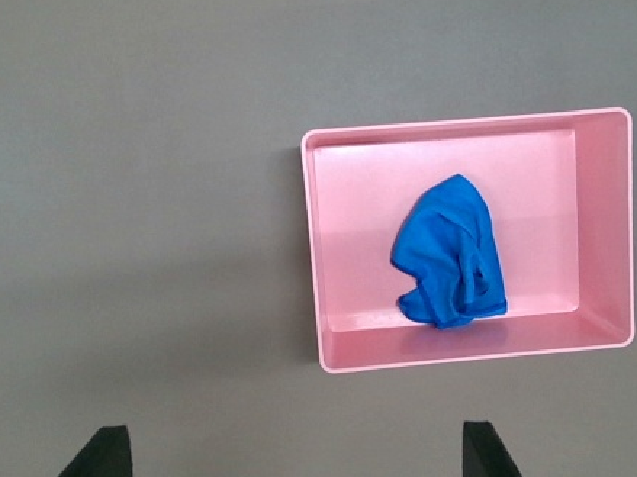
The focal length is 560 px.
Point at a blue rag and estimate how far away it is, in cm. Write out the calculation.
Location: (444, 242)
Edges: (430, 188), (457, 325)
Span in the image = √((457 − 430)² + (325 − 188)²) = 140 px
Real span ≈ 15.7 cm
Distance from the camera = focal length × real span ÷ span in the image = 560 × 15.7 ÷ 140 = 62.8 cm
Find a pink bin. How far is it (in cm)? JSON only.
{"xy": [552, 173], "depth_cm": 64.3}
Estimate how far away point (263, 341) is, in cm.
66.0
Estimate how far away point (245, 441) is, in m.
0.68
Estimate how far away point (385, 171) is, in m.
0.64
